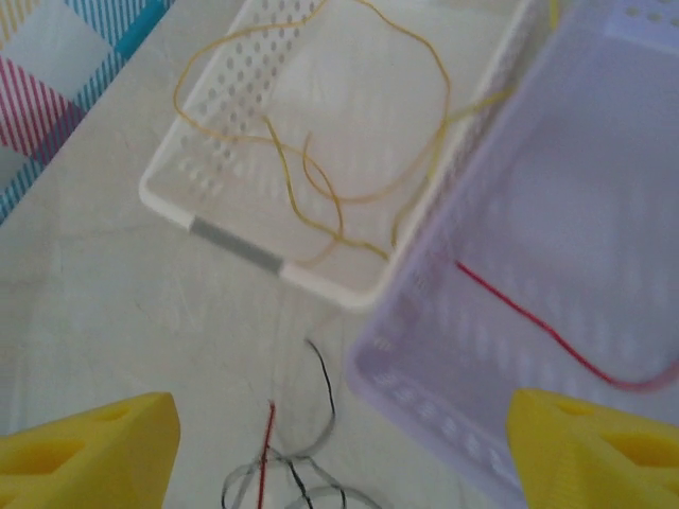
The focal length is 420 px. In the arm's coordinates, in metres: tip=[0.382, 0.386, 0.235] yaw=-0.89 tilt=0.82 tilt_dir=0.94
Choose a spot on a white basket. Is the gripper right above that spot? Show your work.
White basket: at (169, 195)
Spot straight below the gripper: (412, 403)
Error right in the picture ≈ -0.184 m
Error up in the picture ≈ 0.158 m
Picture right, in the arm's axes = (cos(yaw), sin(yaw)) = (cos(-0.89), sin(-0.89)) = (0.629, -0.777)
Picture up, in the arm's axes = (-sin(yaw), cos(yaw)) = (0.777, 0.629)
Move = error right * picture right + error up * picture up = -0.184 * (0.629, -0.777) + 0.158 * (0.777, 0.629) = (0.007, 0.242) m
Goal = tip + move = (0.382, 0.386) + (0.007, 0.242) = (0.389, 0.628) m
Length of the move = sqrt(0.007^2 + 0.242^2) = 0.242 m
Lined up (within 0.02 m)? 0.242 >= 0.02, so no
